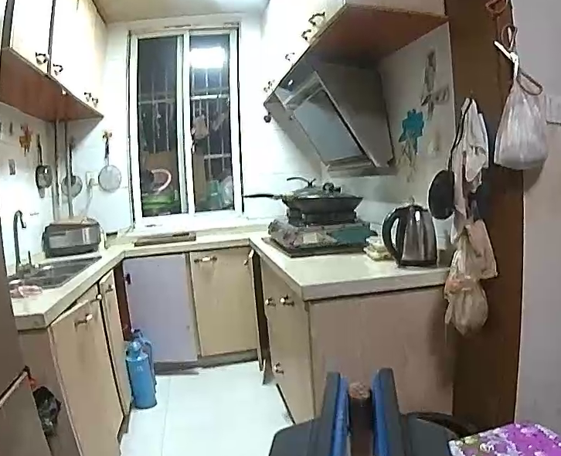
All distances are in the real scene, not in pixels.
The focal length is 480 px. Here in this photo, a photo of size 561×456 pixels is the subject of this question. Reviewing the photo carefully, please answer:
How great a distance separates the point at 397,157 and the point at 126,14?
215.2 cm

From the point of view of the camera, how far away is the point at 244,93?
129.30 inches

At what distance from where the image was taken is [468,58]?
1.321 metres

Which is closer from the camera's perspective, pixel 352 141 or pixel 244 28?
pixel 352 141

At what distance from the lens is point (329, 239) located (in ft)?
6.495

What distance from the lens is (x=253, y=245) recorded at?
2612 millimetres

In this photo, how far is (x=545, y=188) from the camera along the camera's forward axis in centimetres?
121.0

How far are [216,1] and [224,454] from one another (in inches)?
104.37

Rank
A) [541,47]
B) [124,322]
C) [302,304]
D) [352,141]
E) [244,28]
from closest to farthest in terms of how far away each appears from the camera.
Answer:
[541,47], [302,304], [352,141], [124,322], [244,28]

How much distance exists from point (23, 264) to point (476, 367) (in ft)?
6.649

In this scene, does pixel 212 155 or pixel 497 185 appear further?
pixel 212 155

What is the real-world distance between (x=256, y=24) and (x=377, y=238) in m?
2.081

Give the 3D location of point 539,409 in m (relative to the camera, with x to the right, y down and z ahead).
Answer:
(0.821, 0.578, 1.278)

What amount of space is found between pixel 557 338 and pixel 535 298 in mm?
184

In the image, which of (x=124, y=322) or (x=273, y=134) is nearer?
(x=124, y=322)

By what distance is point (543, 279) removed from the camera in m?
1.232

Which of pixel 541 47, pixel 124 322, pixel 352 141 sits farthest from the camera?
pixel 124 322

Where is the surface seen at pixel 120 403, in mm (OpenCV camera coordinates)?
(-775, 787, 2026)

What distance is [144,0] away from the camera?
2.694m

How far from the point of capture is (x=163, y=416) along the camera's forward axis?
223.1cm

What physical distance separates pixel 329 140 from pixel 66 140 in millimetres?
1806

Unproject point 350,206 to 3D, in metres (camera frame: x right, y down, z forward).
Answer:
(0.303, -0.094, 2.061)

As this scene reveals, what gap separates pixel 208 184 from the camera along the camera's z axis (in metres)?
3.354
